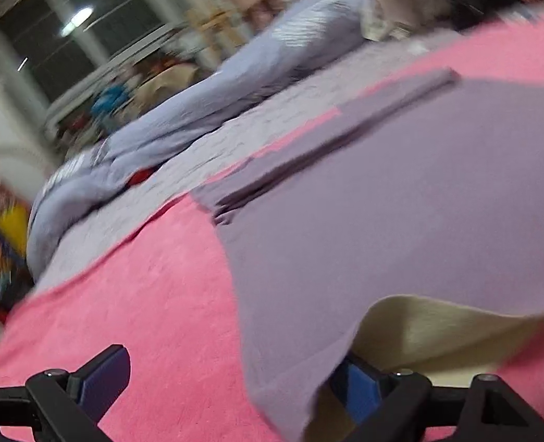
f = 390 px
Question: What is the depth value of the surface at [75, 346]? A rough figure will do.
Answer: 14 in from the camera.

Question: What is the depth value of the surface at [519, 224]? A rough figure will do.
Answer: 7 in from the camera.

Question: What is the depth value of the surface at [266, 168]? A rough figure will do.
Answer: 18 in from the camera.

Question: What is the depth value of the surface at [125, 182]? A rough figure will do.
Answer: 42 in from the camera.

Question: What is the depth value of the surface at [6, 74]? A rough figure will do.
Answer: 100 in from the camera.

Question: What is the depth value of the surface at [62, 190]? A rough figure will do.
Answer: 41 in from the camera.

